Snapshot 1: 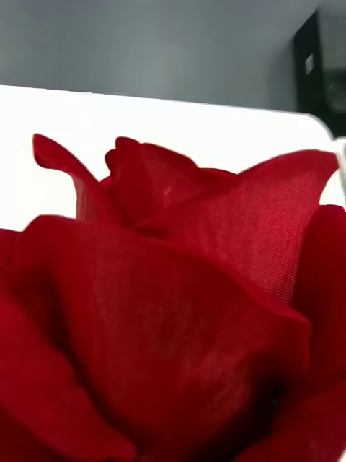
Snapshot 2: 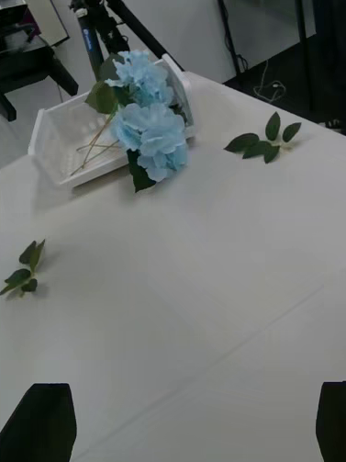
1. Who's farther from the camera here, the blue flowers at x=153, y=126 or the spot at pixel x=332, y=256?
blue flowers at x=153, y=126
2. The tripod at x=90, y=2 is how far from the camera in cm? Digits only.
98.5
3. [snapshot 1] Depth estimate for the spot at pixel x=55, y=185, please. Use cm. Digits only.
29.0
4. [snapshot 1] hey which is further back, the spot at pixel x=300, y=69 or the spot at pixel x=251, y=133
spot at pixel x=300, y=69
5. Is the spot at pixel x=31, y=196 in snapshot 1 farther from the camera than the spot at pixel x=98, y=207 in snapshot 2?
nope
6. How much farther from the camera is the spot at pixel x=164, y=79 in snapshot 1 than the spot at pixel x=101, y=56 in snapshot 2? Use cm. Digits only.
22.4
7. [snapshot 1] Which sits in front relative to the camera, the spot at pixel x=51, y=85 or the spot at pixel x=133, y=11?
spot at pixel x=51, y=85
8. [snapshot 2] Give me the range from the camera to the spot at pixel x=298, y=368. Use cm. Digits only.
38.4
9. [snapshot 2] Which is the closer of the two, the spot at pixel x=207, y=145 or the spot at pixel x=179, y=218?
spot at pixel x=179, y=218
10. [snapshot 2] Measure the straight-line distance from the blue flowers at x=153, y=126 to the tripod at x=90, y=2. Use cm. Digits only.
57.8
